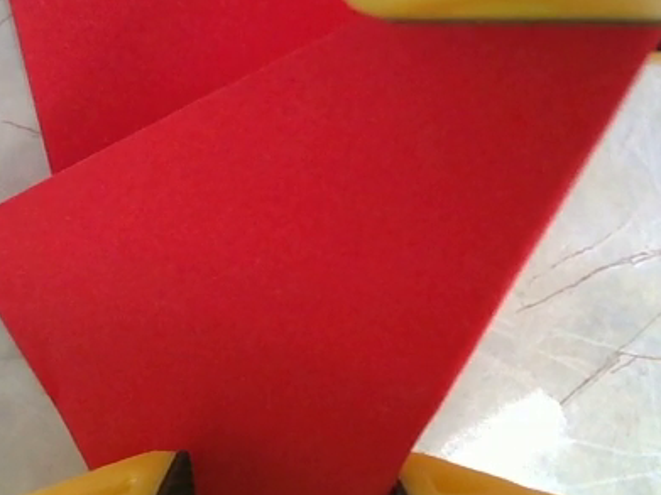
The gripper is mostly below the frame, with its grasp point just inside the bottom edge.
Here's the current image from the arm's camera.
Up or down, going by the wrist camera, to point the end effector at the red paper sheet @ 261,284? Up
